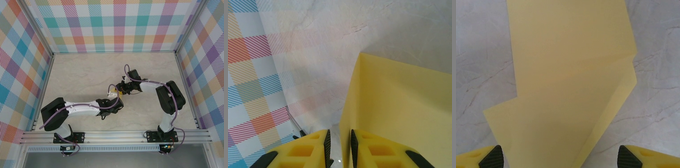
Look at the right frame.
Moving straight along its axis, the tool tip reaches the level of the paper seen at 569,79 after 6 centimetres.
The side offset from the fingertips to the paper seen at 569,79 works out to 1 centimetre to the right.
